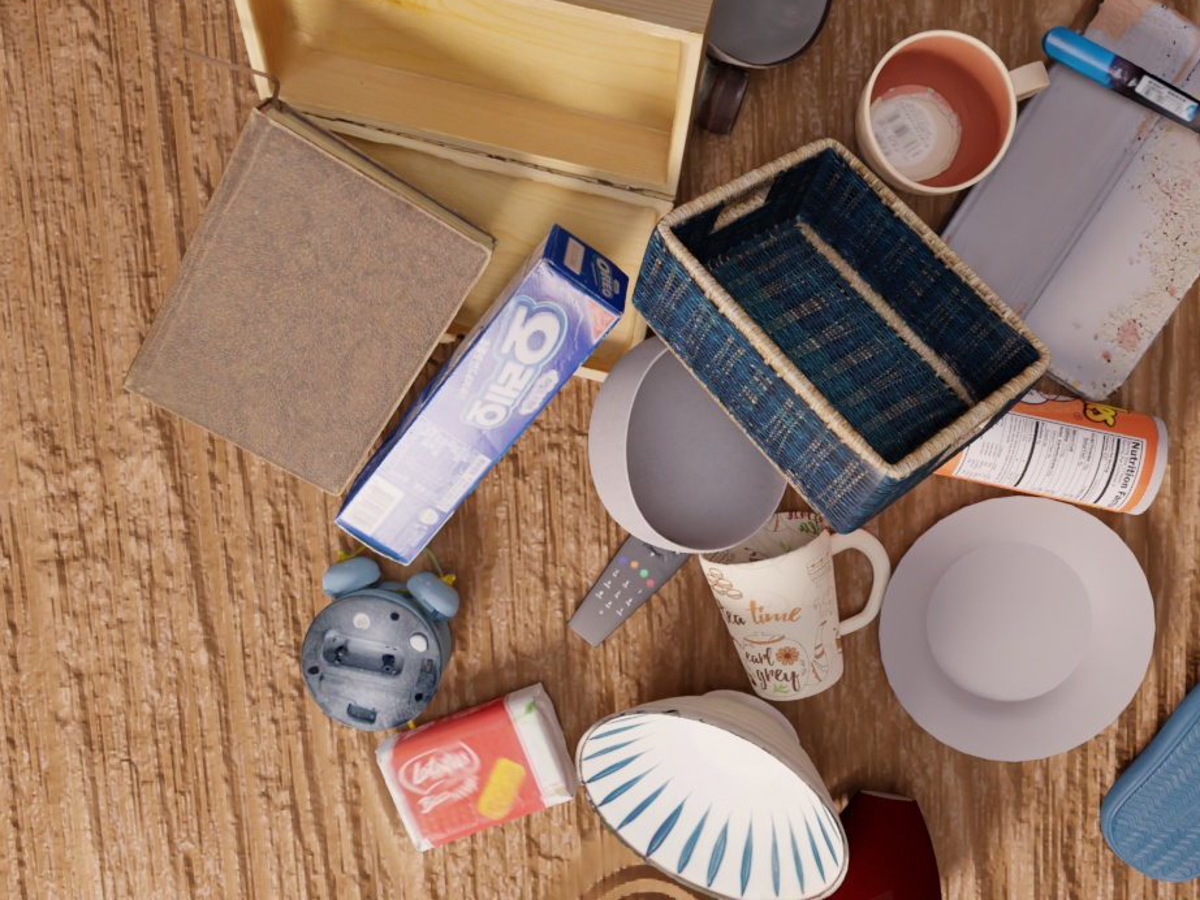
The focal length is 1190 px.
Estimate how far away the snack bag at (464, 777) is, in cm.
78.0
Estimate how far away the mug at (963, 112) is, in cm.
68.5
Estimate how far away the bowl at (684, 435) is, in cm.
71.8
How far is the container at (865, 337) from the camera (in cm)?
65.6
